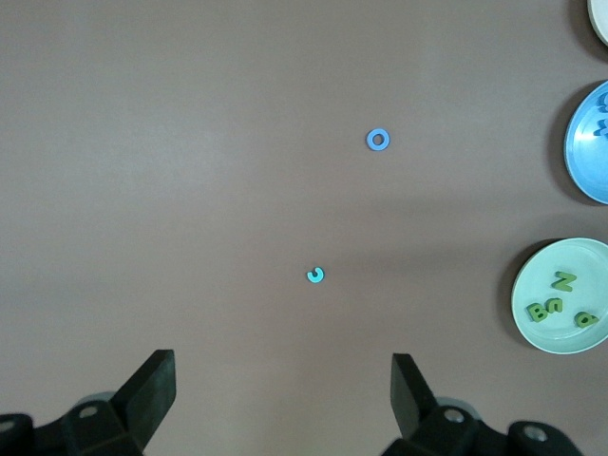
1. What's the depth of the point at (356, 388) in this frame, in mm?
~633 mm
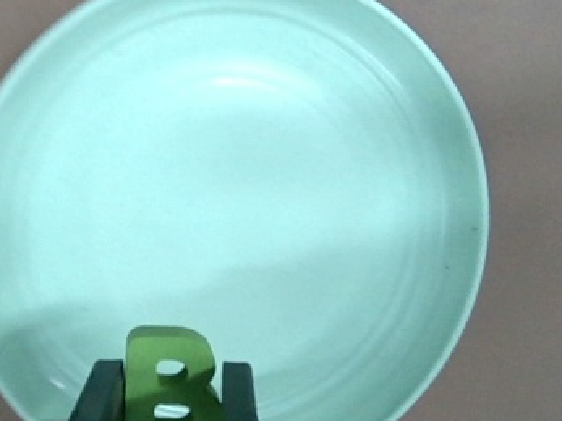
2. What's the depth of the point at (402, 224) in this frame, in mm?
~254 mm
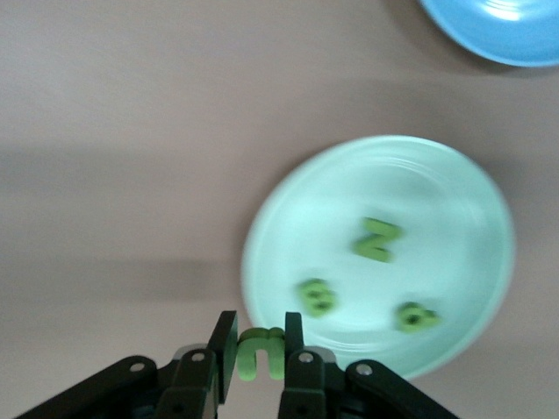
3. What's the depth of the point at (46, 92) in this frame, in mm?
~224 mm
